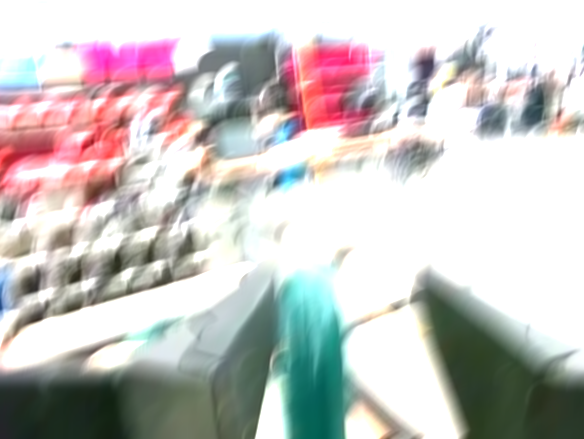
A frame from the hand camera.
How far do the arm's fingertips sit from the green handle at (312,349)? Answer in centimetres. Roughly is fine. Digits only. 2
